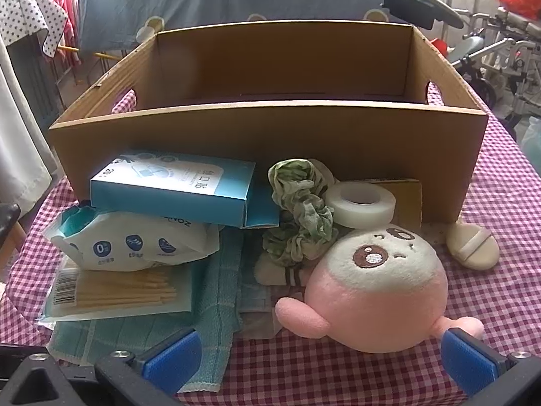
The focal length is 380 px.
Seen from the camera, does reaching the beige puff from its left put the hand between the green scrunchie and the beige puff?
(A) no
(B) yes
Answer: (B) yes
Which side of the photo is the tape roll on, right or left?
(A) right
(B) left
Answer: (A) right
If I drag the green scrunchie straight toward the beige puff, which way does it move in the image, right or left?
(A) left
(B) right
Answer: (B) right
